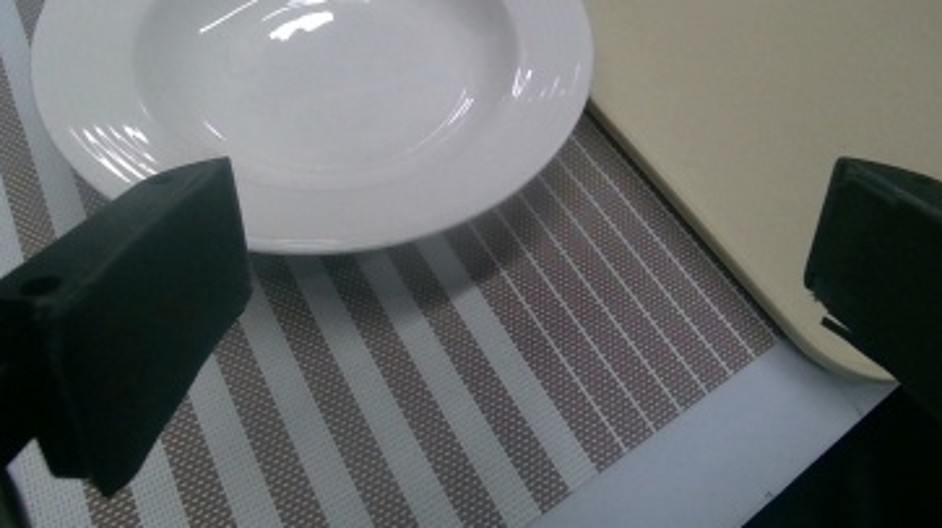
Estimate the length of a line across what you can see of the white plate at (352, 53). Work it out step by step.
True size ≈ 20.0 cm
Edges: (35, 84), (586, 84)
Size in the image = 586 − 35 = 551 px
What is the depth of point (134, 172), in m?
0.186
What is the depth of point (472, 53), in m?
0.257
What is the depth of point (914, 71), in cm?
28.6
